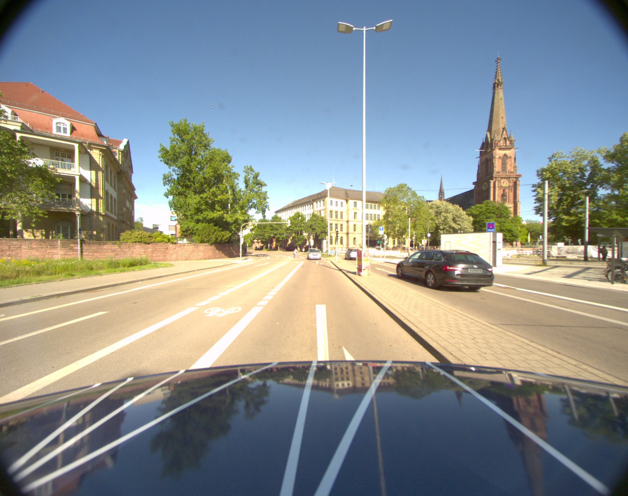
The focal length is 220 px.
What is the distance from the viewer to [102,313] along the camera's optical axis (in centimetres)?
626

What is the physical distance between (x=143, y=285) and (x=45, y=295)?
10.4 ft

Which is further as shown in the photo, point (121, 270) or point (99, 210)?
point (99, 210)

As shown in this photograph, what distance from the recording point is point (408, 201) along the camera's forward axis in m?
62.3

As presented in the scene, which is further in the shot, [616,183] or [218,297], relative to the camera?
[616,183]

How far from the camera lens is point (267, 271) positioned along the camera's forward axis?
53.2 feet

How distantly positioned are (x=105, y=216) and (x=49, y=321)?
3412cm

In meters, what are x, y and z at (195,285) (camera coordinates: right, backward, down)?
(-5.82, -10.74, 1.71)

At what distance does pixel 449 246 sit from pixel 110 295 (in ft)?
74.7

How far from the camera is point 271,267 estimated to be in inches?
763

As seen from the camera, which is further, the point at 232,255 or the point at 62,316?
the point at 232,255

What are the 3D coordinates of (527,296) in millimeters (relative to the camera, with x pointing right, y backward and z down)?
(7569, -7871, 1648)

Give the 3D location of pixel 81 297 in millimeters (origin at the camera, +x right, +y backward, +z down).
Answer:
(-9045, -8537, 1809)

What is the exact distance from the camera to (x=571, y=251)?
30868mm

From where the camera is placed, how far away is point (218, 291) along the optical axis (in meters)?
9.17

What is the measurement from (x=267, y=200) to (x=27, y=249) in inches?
1067

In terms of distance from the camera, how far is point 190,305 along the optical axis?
22.7ft

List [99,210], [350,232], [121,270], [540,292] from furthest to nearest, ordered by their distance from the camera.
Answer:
[350,232] > [99,210] > [121,270] > [540,292]

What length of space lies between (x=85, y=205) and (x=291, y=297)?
37168mm

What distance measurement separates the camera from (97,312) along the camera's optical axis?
6343 millimetres

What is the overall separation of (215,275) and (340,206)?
226 feet

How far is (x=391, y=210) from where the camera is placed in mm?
67930

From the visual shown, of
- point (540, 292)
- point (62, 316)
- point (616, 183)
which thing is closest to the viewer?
point (62, 316)
